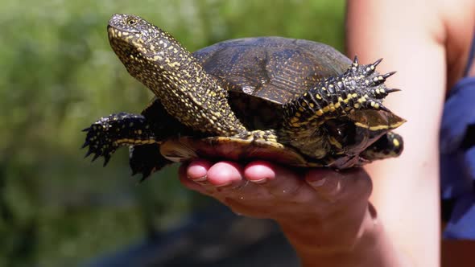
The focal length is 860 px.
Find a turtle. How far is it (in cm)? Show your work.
Position in the image: (247, 103)
Opposite edges: (88, 127), (404, 120)
Size in pixels = sqrt((404 - 88)**2 + (127 - 120)**2) = 316 px
Actual size ~ 17.3 cm
Distance from the camera = focal length * actual size / size in pixels = 860 * 17.3 / 316 = 47.1 cm
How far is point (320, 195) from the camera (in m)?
0.462
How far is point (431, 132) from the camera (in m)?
0.546
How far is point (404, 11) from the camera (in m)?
0.550
